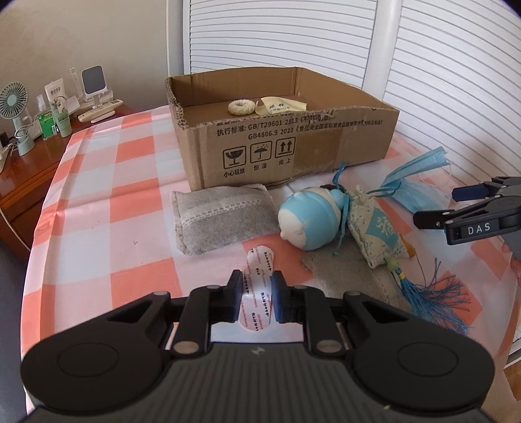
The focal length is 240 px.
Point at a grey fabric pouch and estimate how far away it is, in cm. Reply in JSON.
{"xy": [221, 216], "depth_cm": 18.6}
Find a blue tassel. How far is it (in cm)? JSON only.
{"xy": [429, 297], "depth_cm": 15.3}
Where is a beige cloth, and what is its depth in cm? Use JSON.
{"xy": [344, 270], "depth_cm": 15.8}
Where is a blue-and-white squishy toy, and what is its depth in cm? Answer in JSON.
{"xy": [309, 221], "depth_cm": 16.3}
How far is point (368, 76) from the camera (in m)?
0.402
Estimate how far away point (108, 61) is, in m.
0.612
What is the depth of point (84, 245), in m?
0.177
